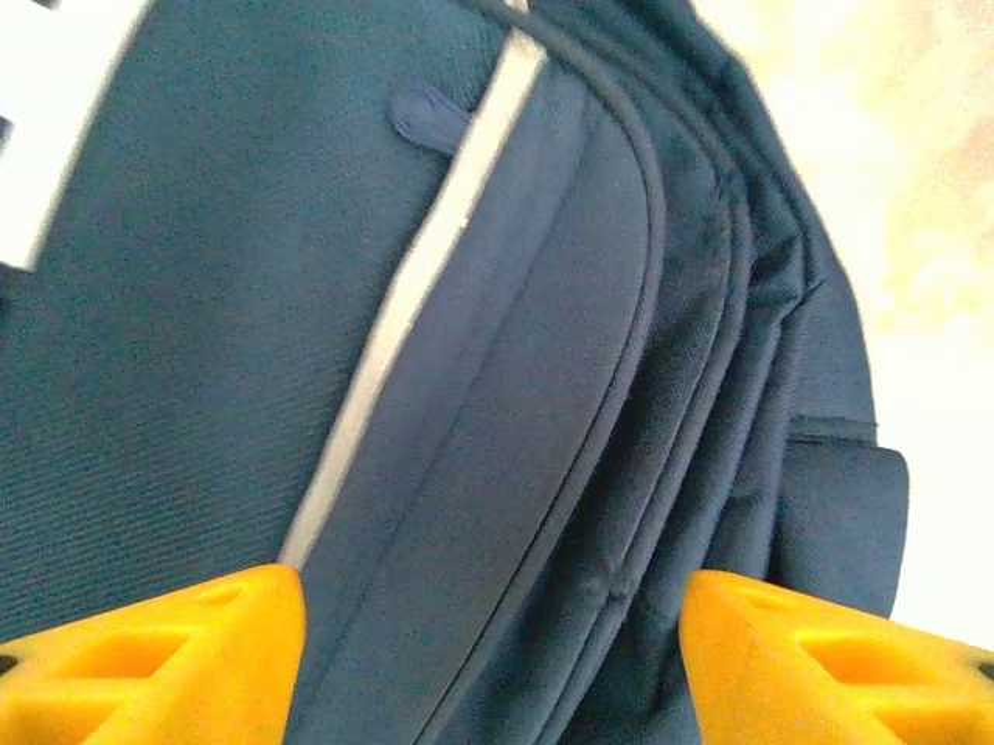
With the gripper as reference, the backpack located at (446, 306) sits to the left.
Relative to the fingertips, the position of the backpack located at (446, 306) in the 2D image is higher.
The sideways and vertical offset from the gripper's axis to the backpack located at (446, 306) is 1.1 cm left and 2.5 cm up.
